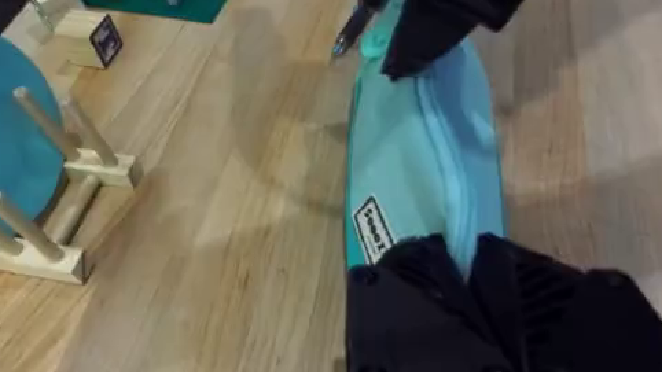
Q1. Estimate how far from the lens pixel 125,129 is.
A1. 35 centimetres.

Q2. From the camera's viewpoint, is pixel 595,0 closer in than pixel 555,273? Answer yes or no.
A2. No.

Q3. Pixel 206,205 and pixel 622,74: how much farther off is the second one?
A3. 5 centimetres.

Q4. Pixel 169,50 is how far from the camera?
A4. 39 centimetres.

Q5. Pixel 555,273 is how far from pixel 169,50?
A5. 34 centimetres.

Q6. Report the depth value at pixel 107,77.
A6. 38 centimetres.

